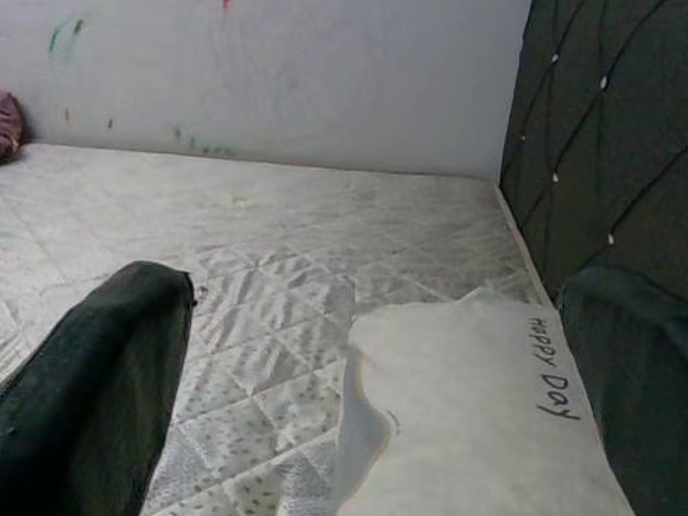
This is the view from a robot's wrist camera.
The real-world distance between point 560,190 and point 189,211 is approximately 28 in.
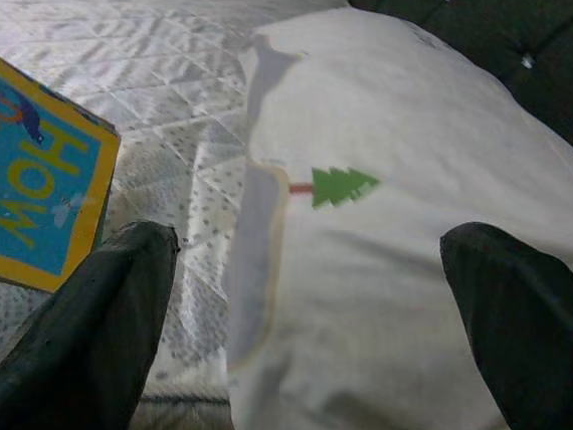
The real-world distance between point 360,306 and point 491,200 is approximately 4 in.
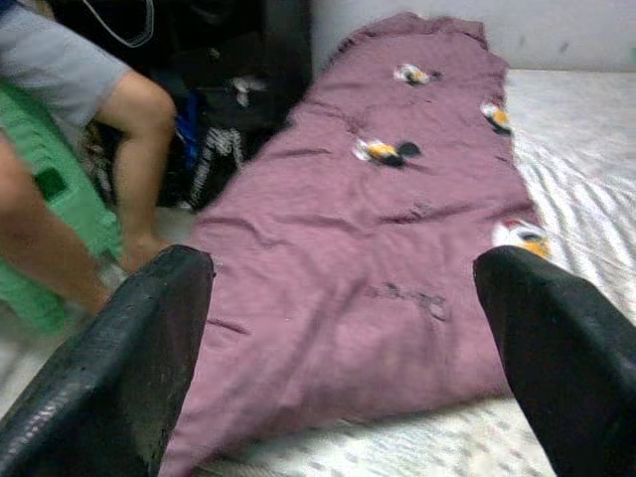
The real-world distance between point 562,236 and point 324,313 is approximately 16 in.
